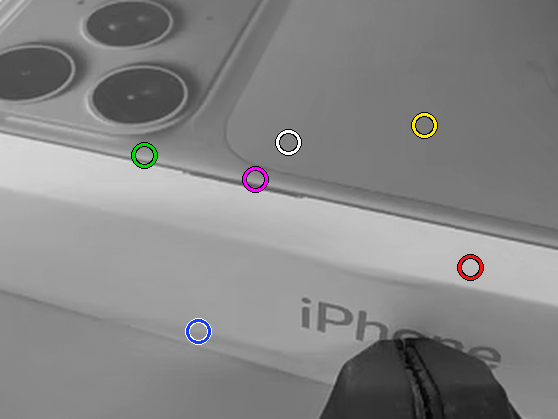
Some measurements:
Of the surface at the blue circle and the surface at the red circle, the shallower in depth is the surface at the red circle.
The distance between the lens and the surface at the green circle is 10.5 cm.
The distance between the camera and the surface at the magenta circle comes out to 10.1 cm.
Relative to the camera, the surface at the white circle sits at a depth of 10.6 cm.
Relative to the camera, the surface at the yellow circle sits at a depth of 10.7 cm.
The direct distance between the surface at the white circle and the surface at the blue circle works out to 3.4 cm.
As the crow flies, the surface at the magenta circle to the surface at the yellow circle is 2.6 cm.
